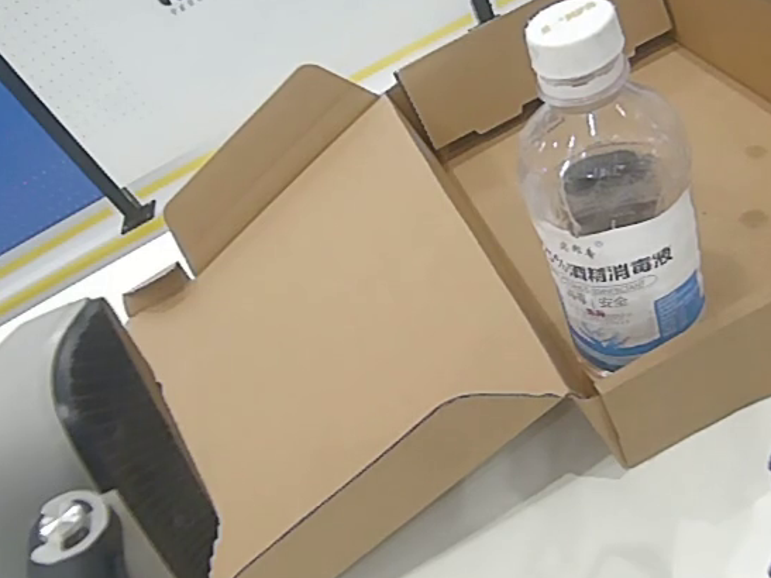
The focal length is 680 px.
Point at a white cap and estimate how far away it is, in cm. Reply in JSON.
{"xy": [575, 40], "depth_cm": 21.0}
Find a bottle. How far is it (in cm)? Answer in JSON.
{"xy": [601, 158], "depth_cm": 23.5}
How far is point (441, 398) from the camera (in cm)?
30.2
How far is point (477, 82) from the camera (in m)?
0.492
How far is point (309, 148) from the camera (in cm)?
49.2
